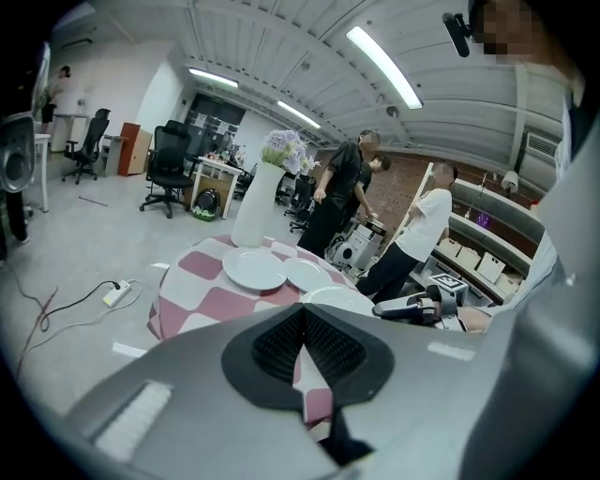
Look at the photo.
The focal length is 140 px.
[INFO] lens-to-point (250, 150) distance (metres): 4.015
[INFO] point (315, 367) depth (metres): 0.168
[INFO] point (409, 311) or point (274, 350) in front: point (274, 350)
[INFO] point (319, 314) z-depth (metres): 0.089
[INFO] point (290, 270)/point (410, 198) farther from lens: point (410, 198)
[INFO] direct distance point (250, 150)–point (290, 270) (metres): 4.961
